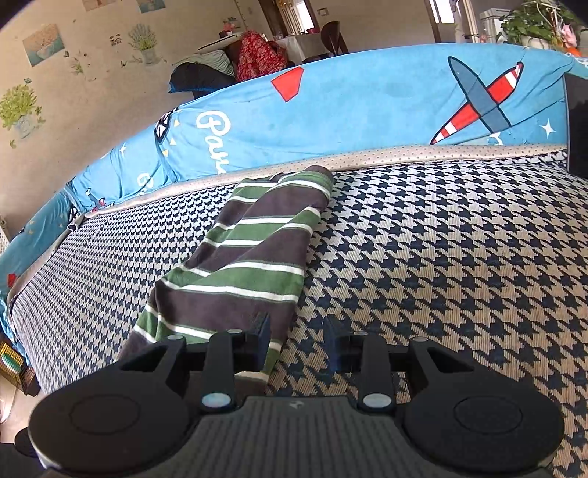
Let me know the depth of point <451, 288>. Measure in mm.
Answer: 195
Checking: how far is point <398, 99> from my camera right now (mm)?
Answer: 334
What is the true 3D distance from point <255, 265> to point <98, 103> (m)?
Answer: 2.141
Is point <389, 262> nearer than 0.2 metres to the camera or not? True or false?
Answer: False.
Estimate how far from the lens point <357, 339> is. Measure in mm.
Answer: 91
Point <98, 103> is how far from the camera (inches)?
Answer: 54.8
